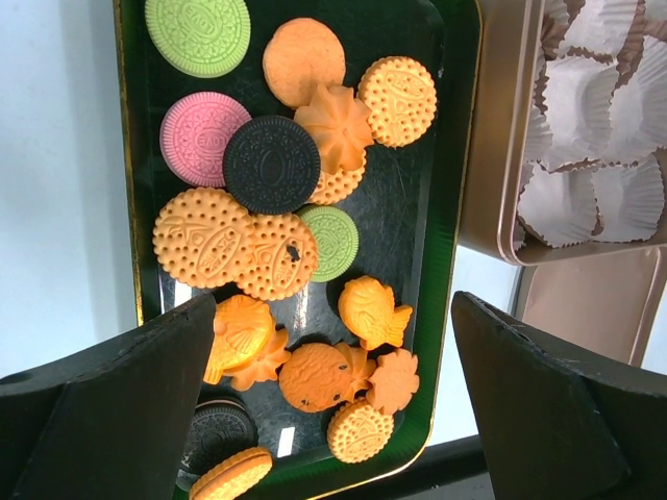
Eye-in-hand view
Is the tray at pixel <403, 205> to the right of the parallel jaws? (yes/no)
Yes.
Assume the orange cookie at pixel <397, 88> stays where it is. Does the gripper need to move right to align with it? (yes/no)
Yes.
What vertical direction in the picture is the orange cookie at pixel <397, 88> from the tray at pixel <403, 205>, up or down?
Up.
